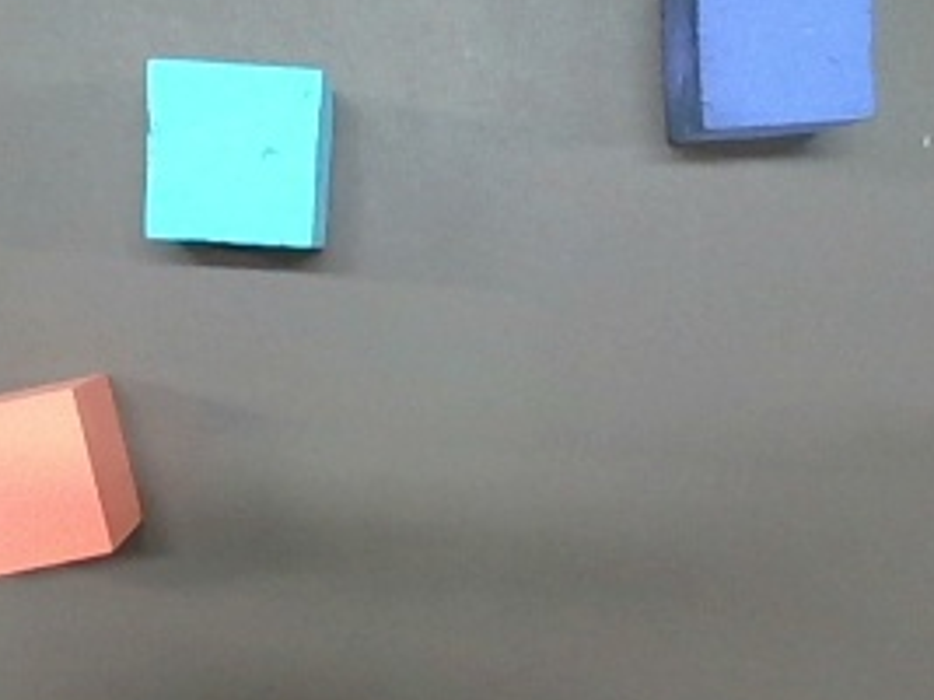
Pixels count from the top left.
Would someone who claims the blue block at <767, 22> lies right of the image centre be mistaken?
No

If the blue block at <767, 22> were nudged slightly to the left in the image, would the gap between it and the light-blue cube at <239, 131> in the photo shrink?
Yes

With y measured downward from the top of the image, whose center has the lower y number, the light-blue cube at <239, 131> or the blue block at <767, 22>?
The blue block

